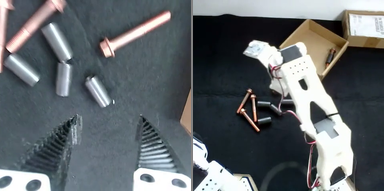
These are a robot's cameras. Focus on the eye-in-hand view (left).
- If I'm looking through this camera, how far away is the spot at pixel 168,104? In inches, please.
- About 9.5 inches.
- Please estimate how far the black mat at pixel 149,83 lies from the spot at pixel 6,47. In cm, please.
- Approximately 17.3 centimetres.
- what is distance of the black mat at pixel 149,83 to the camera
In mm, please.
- Estimated at 229 millimetres.
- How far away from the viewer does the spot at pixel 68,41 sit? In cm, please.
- 20.1 centimetres from the camera.
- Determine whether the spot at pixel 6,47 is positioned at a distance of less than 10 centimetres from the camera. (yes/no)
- no
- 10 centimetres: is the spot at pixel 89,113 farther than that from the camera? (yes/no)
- yes
